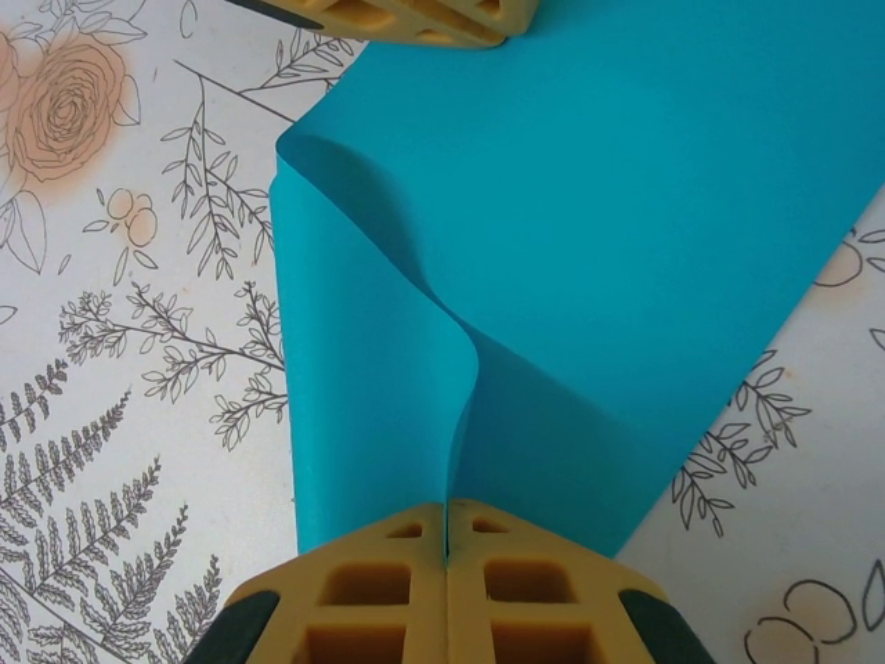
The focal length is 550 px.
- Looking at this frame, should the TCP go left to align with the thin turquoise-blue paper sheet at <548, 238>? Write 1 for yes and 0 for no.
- 0
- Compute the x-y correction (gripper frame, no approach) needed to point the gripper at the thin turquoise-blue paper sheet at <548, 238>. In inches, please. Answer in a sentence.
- To center the thin turquoise-blue paper sheet at <548, 238> on the tool axis, the gripper moves 0.7 in to the right and 1.7 in up.
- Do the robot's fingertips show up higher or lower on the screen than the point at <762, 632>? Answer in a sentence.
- The robot's fingertips are higher in the camera image.
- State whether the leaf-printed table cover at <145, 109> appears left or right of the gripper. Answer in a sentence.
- The leaf-printed table cover at <145, 109> is positioned to the gripper's left.
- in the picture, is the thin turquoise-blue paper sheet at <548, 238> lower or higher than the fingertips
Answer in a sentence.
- The thin turquoise-blue paper sheet at <548, 238> is higher in the picture.
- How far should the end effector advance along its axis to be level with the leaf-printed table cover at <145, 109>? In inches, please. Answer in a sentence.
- The gripper's remaining advance to be level with the leaf-printed table cover at <145, 109> is 3.1 in.
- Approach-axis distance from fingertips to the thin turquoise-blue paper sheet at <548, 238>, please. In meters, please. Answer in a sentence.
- Measured along the approach axis, the fingertips are short of the thin turquoise-blue paper sheet at <548, 238> by 0.025 m.
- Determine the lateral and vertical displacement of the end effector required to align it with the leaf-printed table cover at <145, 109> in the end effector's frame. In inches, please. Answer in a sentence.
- In gripper coordinates, pointing the fingers straight at the leaf-printed table cover at <145, 109> calls for a shift of 3.0 in to the left and 2.4 in up.
